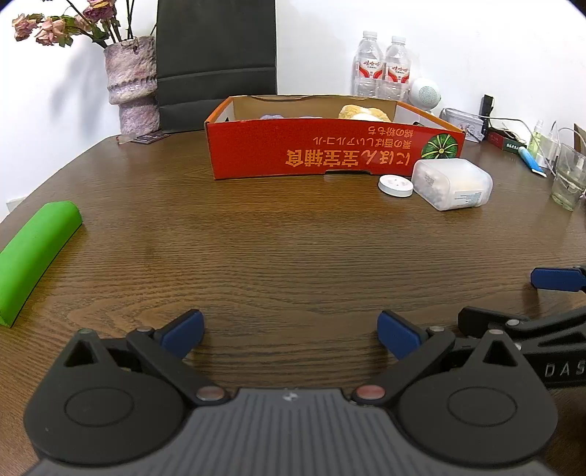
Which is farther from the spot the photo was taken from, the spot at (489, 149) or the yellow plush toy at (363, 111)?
The spot at (489, 149).

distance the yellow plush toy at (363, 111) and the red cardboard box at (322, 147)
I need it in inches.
7.0 in.

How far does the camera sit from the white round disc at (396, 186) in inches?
10.9 in.

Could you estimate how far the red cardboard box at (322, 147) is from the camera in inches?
11.3 in.

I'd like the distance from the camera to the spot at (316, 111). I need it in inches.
18.0 in.

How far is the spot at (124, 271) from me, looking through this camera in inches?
7.3 in.

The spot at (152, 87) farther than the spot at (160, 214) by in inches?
8.2 in.

